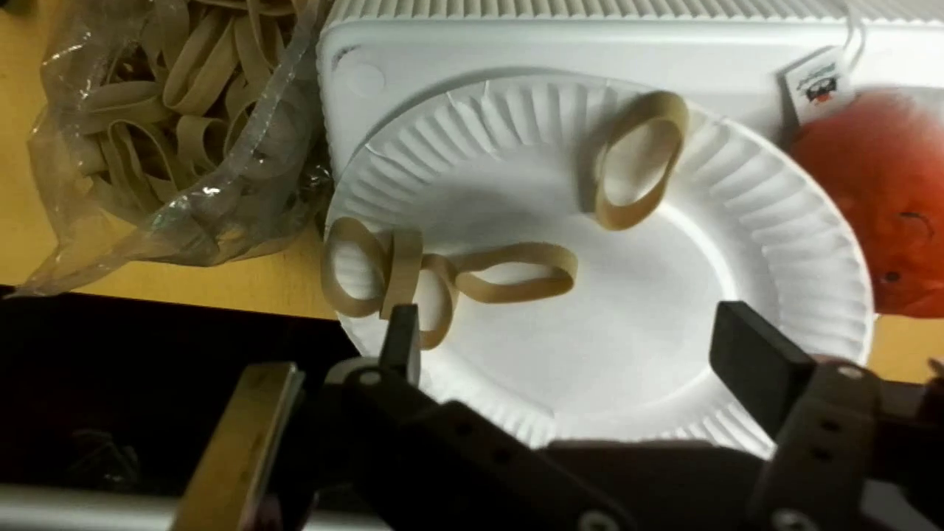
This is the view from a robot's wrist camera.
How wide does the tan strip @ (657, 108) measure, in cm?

~2.5 centimeters

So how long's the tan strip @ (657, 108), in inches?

~2.1 inches

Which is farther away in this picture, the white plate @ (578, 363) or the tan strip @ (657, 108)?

The white plate

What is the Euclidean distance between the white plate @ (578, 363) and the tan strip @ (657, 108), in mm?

~144 millimeters

